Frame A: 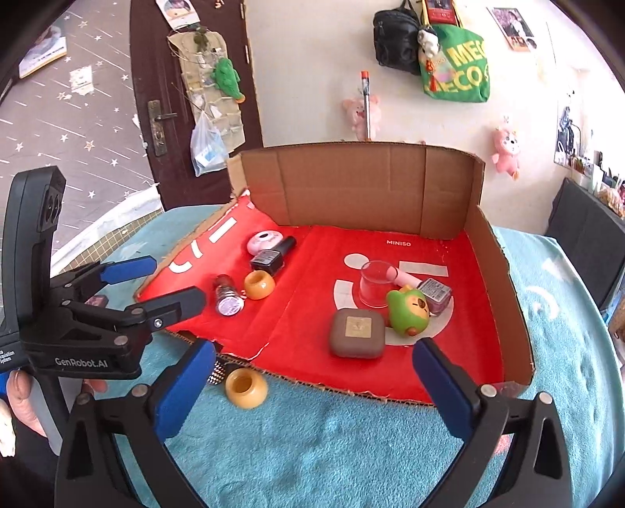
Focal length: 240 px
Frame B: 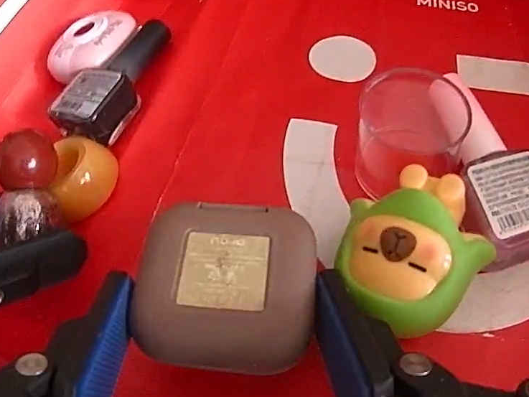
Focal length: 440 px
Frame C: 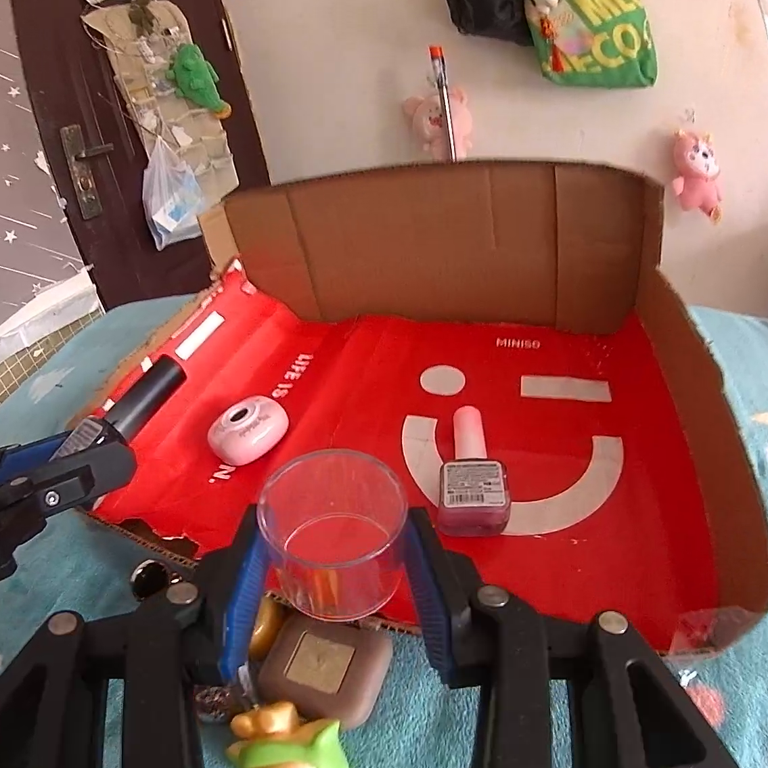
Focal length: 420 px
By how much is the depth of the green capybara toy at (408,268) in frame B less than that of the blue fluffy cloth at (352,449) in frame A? 3.6 centimeters
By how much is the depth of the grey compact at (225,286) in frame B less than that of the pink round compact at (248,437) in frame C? 14.0 centimeters
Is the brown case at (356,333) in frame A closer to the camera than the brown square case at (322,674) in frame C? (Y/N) N
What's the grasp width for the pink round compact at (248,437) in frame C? 5.1 centimeters
